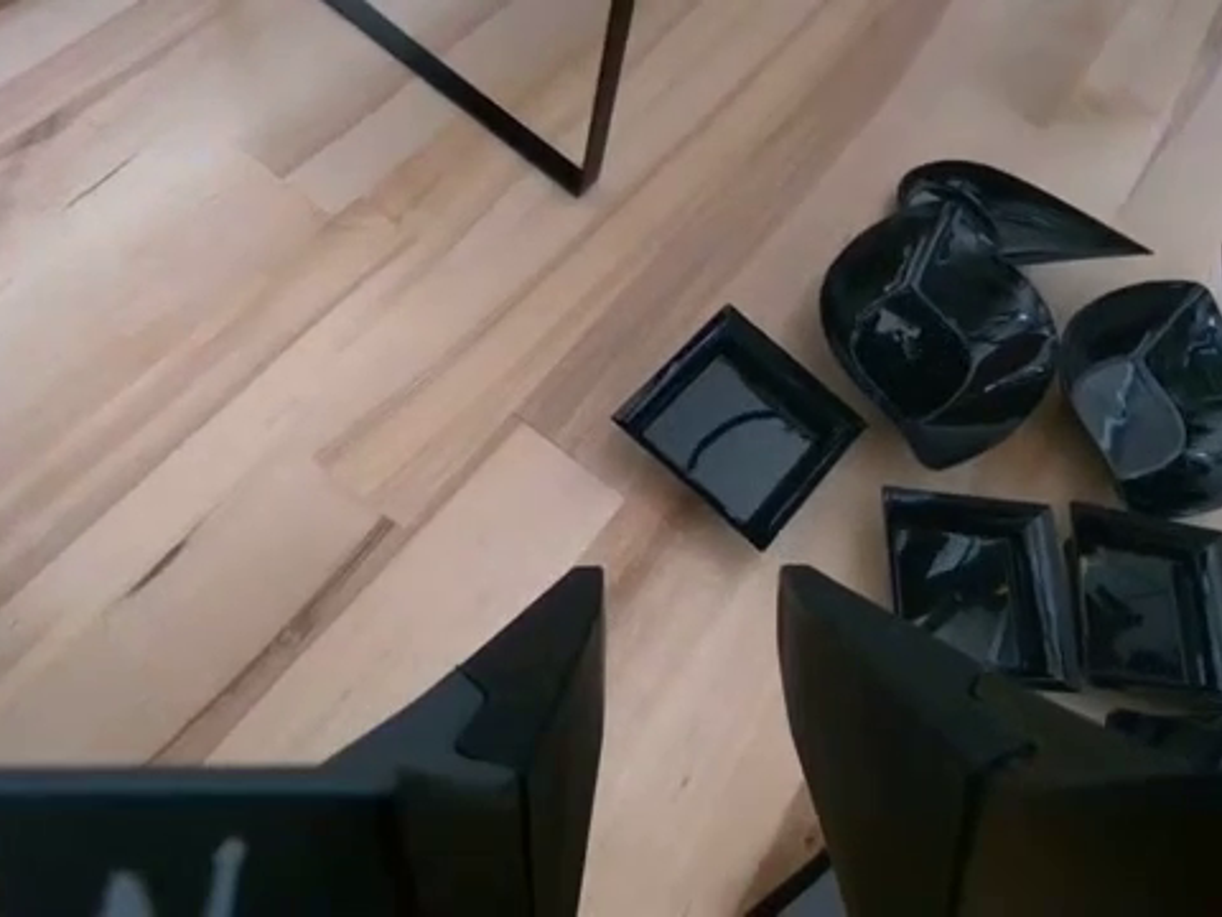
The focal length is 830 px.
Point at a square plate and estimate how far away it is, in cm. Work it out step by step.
Position in the image: (737, 426)
Edge pixels: (670, 361), (814, 487)
Size in pixels = √((814 − 670)² + (487 − 361)²) = 191 px
Actual size ≈ 6.2 cm
Depth = focal length × actual size / size in pixels = 830 × 6.2 / 191 = 26.9 cm
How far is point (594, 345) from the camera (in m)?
0.28
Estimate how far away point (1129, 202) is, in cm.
36.2
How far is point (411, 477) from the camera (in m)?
0.25
